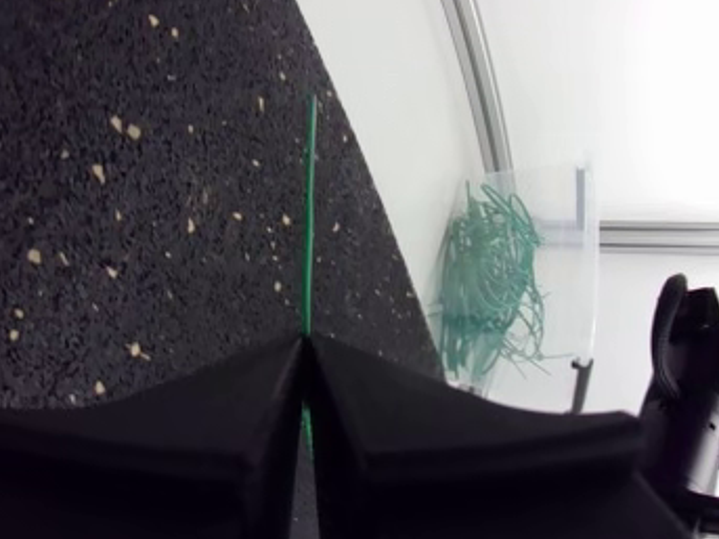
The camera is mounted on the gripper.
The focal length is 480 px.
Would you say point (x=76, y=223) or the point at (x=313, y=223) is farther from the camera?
Of point (x=76, y=223) and the point at (x=313, y=223), the more remote from the camera is the point at (x=313, y=223).
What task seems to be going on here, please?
The gripper seems to be handling a single green strand, with more like it kept in a nearby clear container.
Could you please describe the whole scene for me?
A dark gripper is holding a thin green strand above a dark, speckled surface. To the right, a clear container holds a tangle of similar green strands. Behind it are white surfaces with metallic-looking strips, and a black object sits at the right edge.
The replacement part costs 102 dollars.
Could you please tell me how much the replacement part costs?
102 dollars
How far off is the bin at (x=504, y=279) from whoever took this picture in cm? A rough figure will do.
The range from the camera to the bin at (x=504, y=279) is 47 cm.
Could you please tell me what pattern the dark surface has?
Light tan speckles
